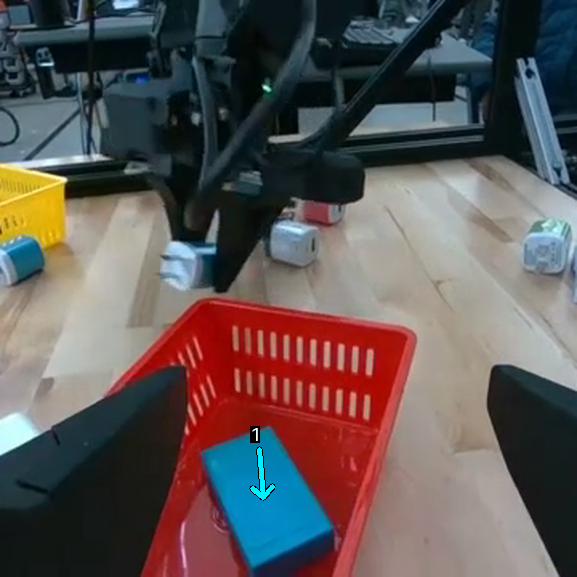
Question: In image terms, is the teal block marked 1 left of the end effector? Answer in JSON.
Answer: {"value": true}

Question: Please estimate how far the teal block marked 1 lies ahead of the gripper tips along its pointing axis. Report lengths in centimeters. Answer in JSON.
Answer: {"value_cm": 7.1}

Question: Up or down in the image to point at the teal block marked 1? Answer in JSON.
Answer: {"value": "down"}

